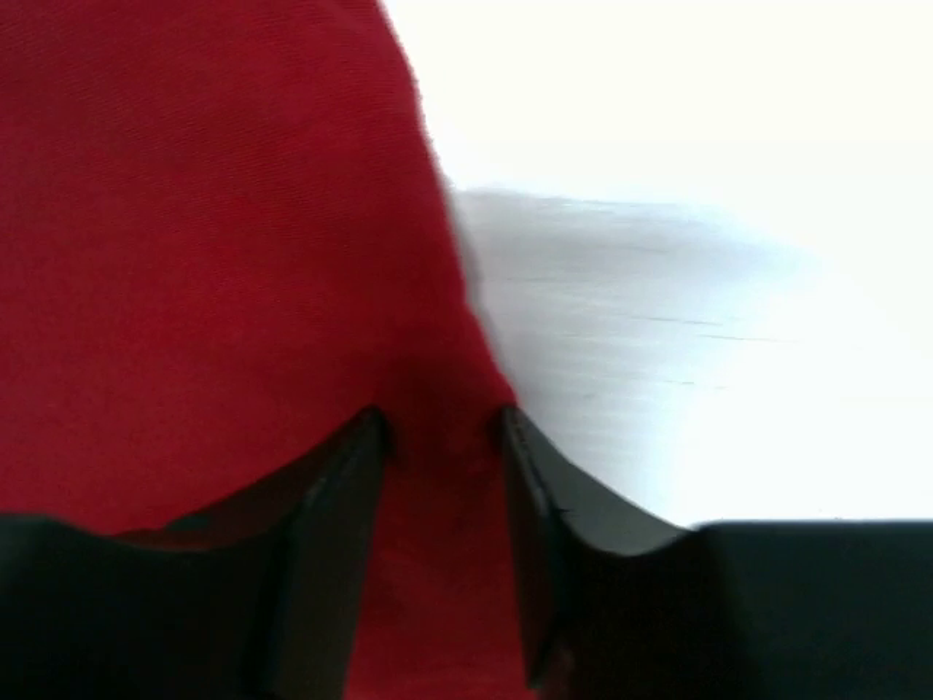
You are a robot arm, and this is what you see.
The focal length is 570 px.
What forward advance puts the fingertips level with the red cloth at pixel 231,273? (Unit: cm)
About 1.9 centimetres.

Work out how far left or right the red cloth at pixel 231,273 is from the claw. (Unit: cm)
Left 5.0 centimetres.

